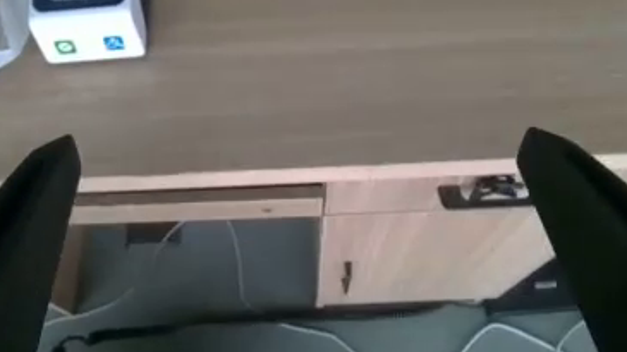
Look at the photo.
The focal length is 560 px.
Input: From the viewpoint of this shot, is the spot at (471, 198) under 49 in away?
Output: Yes
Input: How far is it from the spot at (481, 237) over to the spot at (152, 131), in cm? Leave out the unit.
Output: 44.6
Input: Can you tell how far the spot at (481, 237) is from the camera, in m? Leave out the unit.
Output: 0.728
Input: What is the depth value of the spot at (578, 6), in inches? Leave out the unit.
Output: 21.3
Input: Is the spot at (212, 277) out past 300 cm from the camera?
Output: No
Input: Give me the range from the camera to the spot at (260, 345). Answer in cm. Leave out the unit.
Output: 112.5
